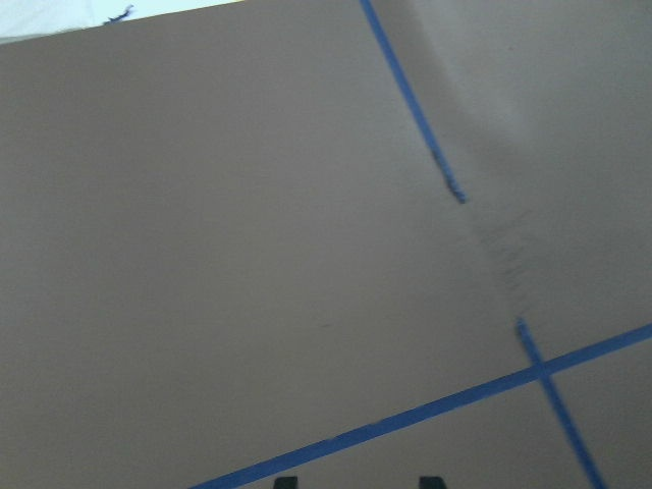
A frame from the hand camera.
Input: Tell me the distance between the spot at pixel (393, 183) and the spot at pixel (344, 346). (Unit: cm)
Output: About 14 centimeters
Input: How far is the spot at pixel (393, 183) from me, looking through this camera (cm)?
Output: About 40 centimeters
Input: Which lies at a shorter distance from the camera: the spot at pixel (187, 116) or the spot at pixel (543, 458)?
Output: The spot at pixel (543, 458)
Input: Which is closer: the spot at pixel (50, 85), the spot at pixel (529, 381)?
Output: The spot at pixel (529, 381)
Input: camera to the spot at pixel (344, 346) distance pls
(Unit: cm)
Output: About 35 centimeters
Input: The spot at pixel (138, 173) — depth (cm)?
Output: About 39 centimeters
